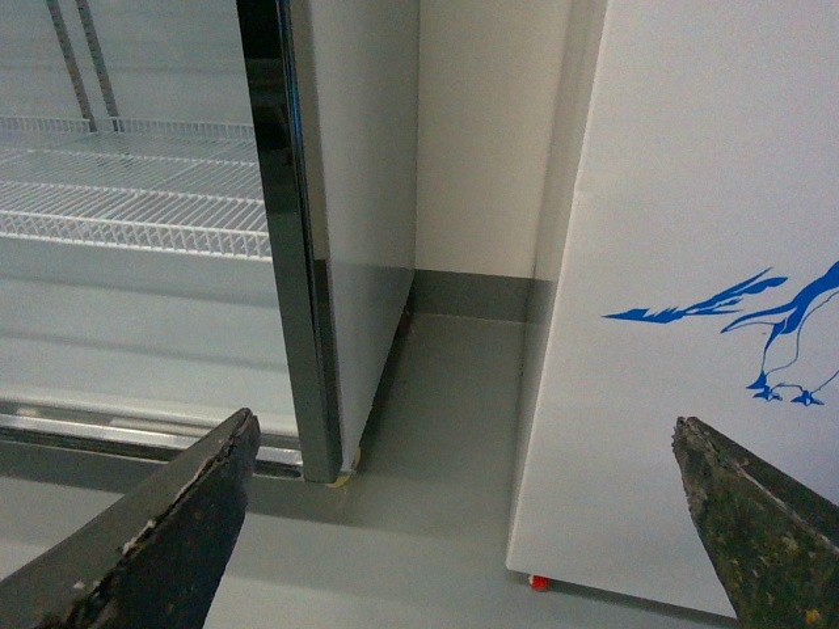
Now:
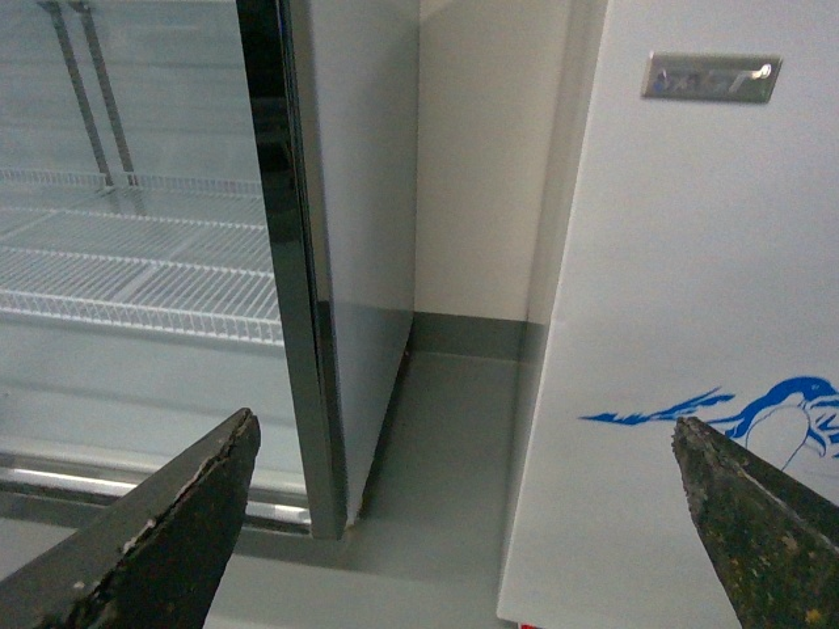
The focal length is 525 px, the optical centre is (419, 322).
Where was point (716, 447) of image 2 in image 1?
on the gripper
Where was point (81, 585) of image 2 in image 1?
on the gripper
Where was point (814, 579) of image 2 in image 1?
on the gripper
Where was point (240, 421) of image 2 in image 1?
on the gripper
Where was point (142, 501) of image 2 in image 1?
on the gripper
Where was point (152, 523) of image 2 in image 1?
on the gripper
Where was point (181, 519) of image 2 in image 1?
on the gripper
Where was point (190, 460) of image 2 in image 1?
on the gripper
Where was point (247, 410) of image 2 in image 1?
on the gripper
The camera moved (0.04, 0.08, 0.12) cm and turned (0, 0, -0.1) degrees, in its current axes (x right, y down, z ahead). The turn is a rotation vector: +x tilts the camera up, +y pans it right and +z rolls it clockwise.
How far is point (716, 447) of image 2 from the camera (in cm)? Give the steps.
In image 1: it moves with the camera, so can't triangulate
Depth by eye: about 8.8 cm
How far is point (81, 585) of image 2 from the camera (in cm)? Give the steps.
In image 1: it moves with the camera, so can't triangulate
Depth by eye: about 5.9 cm
